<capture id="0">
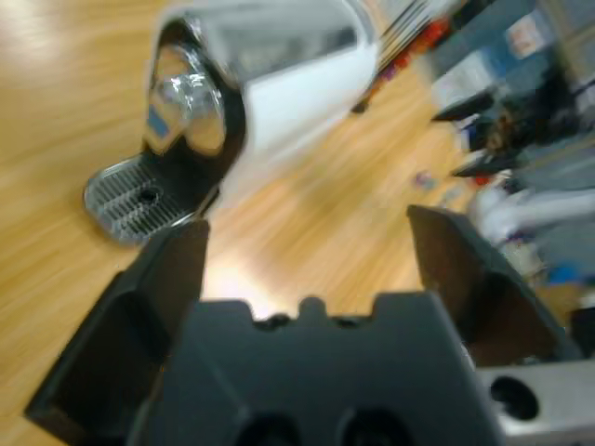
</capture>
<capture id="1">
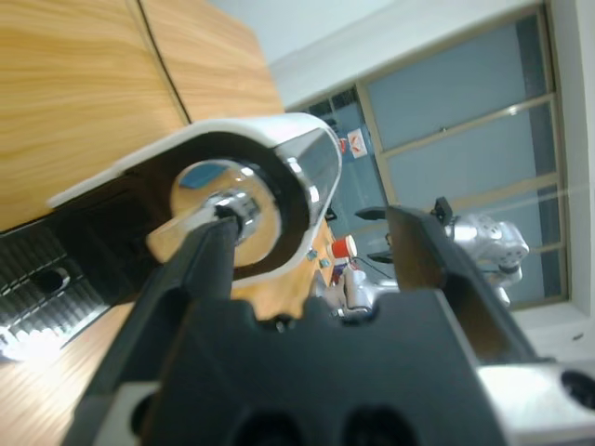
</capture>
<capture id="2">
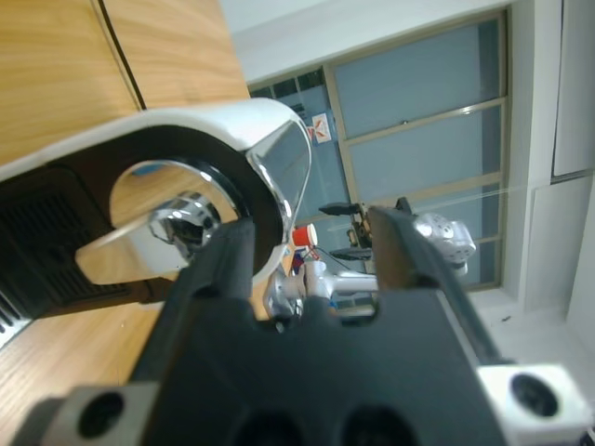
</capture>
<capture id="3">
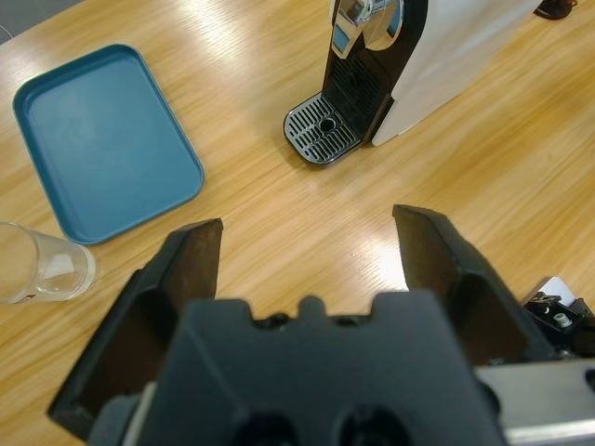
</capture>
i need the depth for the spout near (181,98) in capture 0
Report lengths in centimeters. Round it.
about 18 cm
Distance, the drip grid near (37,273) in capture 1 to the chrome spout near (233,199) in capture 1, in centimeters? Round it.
about 16 cm
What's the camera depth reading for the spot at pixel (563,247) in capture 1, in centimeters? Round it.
about 221 cm
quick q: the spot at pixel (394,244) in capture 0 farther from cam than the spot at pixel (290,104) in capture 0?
yes
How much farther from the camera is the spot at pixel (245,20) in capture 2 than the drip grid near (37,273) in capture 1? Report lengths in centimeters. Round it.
157 cm
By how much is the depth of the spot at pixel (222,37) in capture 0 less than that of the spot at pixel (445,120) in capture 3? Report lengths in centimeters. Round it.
22 cm
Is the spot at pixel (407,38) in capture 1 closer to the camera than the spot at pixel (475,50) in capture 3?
no
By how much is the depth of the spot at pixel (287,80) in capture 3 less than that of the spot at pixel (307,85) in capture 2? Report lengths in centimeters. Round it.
171 cm
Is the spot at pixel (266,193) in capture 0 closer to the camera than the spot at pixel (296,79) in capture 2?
yes
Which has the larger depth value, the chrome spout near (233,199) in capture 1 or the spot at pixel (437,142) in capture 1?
the spot at pixel (437,142) in capture 1
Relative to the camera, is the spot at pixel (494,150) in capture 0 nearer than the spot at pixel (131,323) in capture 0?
no
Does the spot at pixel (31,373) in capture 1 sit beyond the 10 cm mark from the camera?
yes
